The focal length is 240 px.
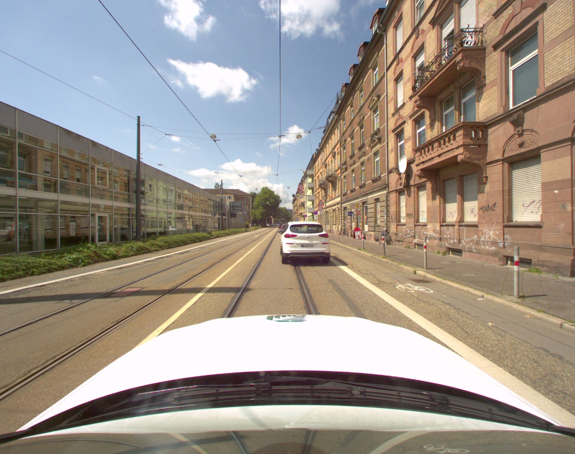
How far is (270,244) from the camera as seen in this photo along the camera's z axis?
18.9m

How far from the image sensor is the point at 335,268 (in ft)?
27.5

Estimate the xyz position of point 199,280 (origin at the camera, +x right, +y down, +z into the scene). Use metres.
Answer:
(-2.42, 1.44, 6.69)

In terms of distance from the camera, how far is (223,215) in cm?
5604

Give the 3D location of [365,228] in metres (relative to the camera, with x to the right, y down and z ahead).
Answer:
(7.00, 0.12, 22.06)

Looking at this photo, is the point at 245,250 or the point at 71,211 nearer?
the point at 245,250

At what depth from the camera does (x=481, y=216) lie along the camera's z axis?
9002mm

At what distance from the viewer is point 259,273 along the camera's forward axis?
7.73 metres

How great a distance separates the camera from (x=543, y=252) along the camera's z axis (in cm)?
688

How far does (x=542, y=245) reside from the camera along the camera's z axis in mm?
6888

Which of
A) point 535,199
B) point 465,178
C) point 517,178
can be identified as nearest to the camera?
point 535,199

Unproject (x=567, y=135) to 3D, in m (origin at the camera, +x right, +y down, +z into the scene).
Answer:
(7.07, -2.29, 6.27)

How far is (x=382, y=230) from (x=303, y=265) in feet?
32.8

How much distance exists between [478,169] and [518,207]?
1800 millimetres

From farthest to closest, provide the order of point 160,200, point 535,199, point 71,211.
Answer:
1. point 160,200
2. point 71,211
3. point 535,199

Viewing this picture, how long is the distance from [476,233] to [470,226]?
15.3 inches

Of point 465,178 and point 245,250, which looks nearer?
point 465,178

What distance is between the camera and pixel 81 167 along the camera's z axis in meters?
17.8

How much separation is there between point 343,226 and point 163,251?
1988cm

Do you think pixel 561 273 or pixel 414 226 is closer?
pixel 561 273

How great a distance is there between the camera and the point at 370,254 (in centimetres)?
1205

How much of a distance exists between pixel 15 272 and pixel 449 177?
1617 centimetres

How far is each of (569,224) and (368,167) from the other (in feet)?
48.3
